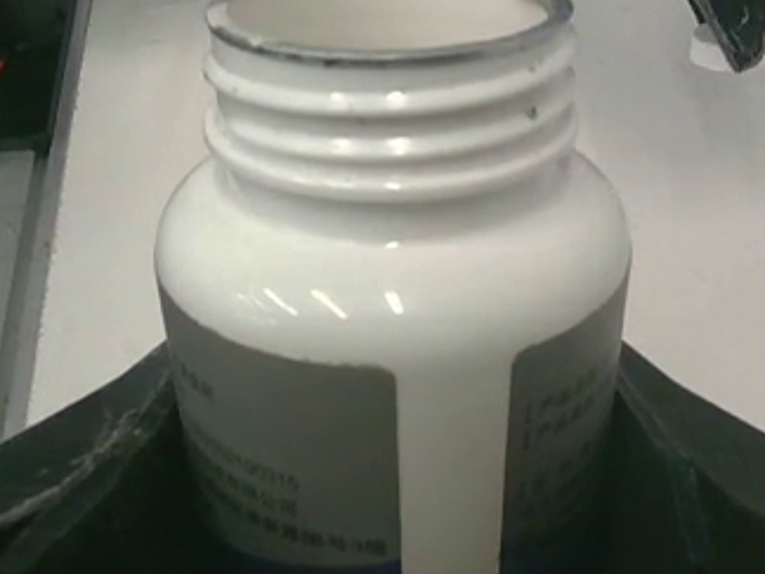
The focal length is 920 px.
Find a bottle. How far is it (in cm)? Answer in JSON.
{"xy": [393, 258], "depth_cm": 7.9}
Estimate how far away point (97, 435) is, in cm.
9.2
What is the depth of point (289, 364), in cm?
8.0
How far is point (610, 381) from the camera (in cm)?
9.8
